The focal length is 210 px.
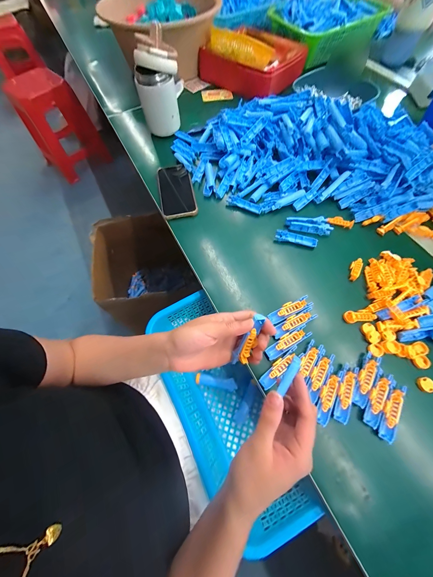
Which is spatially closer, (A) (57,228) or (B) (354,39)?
(B) (354,39)

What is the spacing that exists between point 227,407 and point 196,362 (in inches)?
7.58

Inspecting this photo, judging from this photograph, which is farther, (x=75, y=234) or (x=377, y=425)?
(x=75, y=234)

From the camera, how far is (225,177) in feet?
1.552

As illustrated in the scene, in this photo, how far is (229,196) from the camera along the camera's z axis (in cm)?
46.2

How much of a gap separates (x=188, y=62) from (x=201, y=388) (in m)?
0.916

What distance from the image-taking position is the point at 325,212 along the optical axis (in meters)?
0.440

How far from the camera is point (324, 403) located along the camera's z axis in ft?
0.940

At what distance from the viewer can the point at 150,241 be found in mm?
1029

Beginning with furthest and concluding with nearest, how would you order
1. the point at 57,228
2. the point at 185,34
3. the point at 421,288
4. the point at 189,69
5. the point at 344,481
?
the point at 57,228
the point at 189,69
the point at 185,34
the point at 421,288
the point at 344,481

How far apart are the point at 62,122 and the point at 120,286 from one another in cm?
174.8

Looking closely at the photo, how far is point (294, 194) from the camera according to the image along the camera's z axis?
17.12 inches

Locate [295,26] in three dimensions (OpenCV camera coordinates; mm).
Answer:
(248, -821, 660)

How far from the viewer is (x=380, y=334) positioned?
324 millimetres

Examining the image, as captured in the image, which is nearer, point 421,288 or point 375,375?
point 375,375

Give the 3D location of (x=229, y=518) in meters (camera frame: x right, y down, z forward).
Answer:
(0.012, 0.214, 0.196)

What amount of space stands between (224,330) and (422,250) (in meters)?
0.436

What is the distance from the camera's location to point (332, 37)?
67.7 cm

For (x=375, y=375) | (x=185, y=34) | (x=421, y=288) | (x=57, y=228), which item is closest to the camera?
(x=375, y=375)

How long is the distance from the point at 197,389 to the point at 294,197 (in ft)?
1.419

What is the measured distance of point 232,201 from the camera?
1.477ft

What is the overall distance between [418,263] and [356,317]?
0.672ft

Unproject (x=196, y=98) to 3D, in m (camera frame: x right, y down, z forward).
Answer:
(-0.062, -0.585, 0.649)
